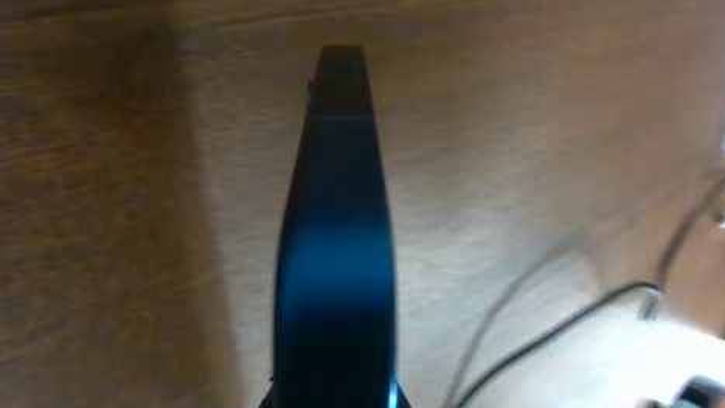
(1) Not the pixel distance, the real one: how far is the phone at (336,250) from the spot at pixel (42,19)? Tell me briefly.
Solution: Around 7.9 centimetres, point to point.
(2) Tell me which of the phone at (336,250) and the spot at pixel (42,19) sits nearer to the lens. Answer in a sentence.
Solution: It looks like the phone at (336,250) is nearer.
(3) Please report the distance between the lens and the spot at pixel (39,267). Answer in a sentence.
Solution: I'd say 10.7 centimetres.
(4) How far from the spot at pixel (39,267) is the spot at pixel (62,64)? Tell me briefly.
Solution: About 4.4 centimetres, straight-line.
